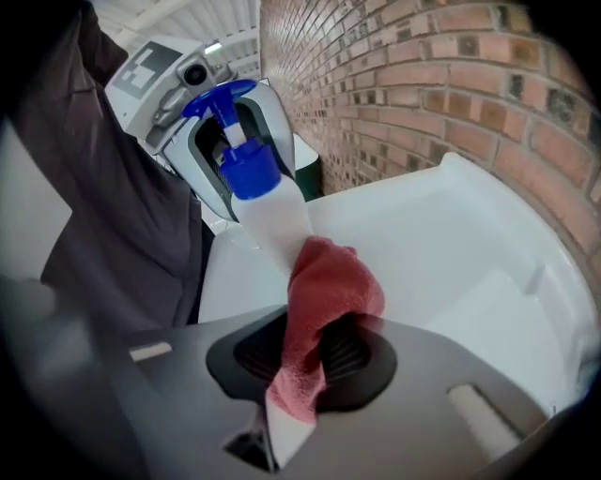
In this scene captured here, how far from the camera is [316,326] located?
7.0 centimetres

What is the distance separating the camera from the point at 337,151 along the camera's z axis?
0.824 meters

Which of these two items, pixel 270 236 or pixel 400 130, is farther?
pixel 400 130

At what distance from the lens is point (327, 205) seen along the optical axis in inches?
8.20

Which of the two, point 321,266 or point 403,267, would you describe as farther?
point 403,267

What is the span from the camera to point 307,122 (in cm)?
114.2

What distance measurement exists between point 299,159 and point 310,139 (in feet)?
1.010

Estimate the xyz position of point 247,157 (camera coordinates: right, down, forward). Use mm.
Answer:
(-30, -43, 68)

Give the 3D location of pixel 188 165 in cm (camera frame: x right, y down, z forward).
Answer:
(-9.0, -5.6, 8.8)

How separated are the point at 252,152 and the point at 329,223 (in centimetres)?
15.3

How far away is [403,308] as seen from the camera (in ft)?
0.386

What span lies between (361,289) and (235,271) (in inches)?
6.40

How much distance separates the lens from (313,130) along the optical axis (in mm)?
1104

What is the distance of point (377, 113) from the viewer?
36.8 cm

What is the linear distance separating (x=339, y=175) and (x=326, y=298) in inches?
40.47

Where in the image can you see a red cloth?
[325,285]

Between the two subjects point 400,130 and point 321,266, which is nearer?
point 321,266

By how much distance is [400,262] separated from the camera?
148 mm
